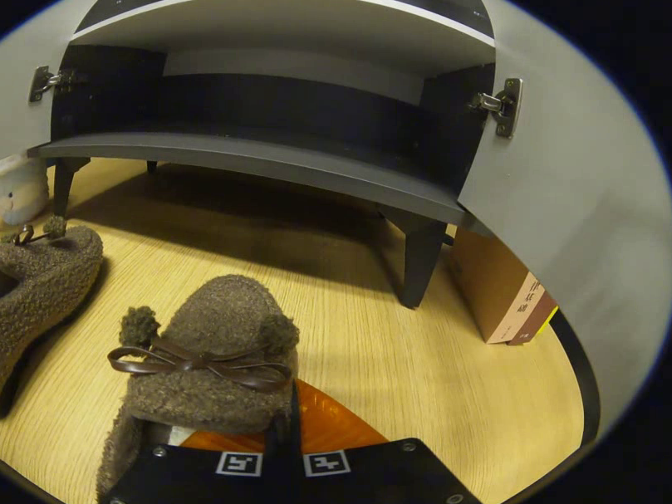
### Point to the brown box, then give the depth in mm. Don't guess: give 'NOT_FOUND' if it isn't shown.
x=502, y=293, 255 millimeters

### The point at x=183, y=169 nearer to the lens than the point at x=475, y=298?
no

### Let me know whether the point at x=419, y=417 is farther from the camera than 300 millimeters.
no

